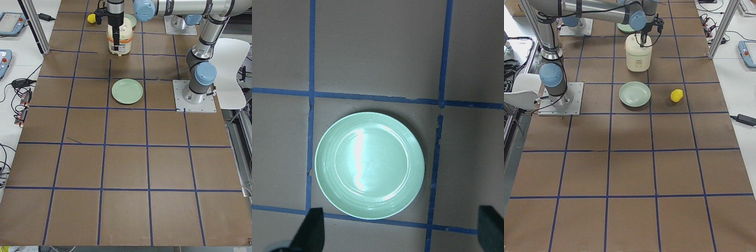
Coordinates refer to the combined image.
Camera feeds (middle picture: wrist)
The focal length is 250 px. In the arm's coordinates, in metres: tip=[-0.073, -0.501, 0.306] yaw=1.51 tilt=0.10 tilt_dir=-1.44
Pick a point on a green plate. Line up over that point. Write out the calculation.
Green plate: pixel (370, 164)
Spot straight below the gripper: (403, 132)
Offset right in the picture: about -0.062 m
Offset up in the picture: about -0.064 m
Picture right, in the arm's axes = (cos(yaw), sin(yaw)) = (cos(1.51), sin(1.51)) = (0.061, 0.998)
Picture up, in the arm's axes = (-sin(yaw), cos(yaw)) = (-0.998, 0.061)
Move = offset right * picture right + offset up * picture up = -0.062 * (0.061, 0.998) + (-0.064) * (-0.998, 0.061) = (0.060, -0.066) m
New position = tip + move = (-0.073, -0.501) + (0.060, -0.066) = (-0.013, -0.567) m
Distance to move = sqrt(0.060^2 + (-0.066)^2) = 0.089 m
Lined up before the move (within 0.02 m)? 0.089 >= 0.02, so no
